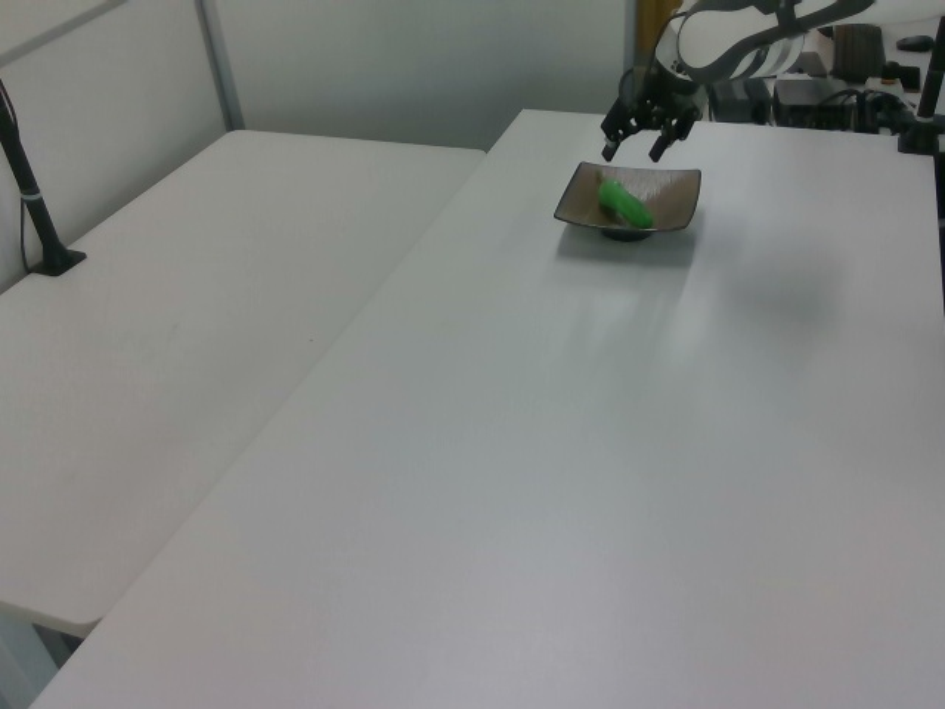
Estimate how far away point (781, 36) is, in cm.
104.9
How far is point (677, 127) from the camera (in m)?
1.414
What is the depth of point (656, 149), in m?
1.430
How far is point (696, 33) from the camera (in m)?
1.111
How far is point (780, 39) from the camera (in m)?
1.055
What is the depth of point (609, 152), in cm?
138.2
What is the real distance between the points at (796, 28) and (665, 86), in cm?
27.4
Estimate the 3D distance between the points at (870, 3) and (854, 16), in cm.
2.2
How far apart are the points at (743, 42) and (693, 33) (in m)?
0.066
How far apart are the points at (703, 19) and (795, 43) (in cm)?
14.5
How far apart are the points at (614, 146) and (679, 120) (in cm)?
11.8
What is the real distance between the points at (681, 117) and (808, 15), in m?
0.379
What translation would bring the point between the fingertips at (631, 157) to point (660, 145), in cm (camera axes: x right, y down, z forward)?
4.7, -1.9, 0.0
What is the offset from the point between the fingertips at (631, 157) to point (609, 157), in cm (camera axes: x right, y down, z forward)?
-4.0, 0.7, -3.1
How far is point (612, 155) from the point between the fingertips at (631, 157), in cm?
5.1
